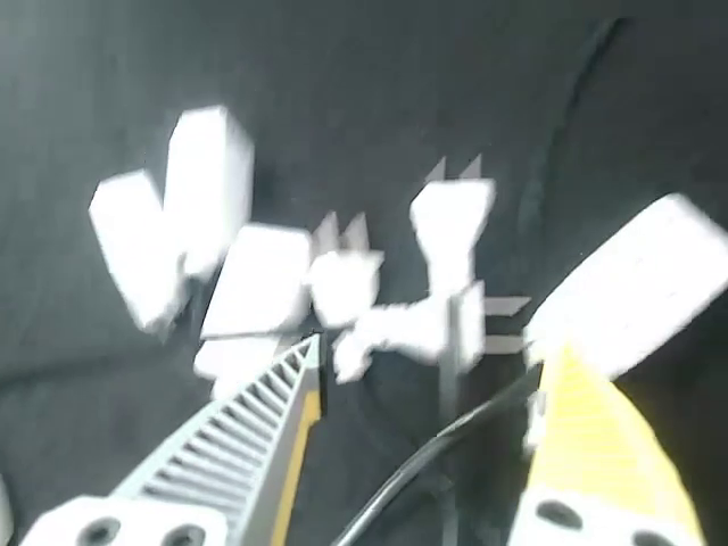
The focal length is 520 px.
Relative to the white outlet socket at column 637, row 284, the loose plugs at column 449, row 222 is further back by 3 cm.
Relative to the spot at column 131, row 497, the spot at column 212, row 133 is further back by 12 cm.
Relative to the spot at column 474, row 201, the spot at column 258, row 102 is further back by 6 cm.
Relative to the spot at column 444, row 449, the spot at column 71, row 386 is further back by 5 cm.
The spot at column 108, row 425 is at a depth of 20 cm.
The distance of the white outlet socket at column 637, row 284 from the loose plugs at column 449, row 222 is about 6 cm.
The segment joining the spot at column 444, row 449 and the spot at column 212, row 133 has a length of 14 cm.
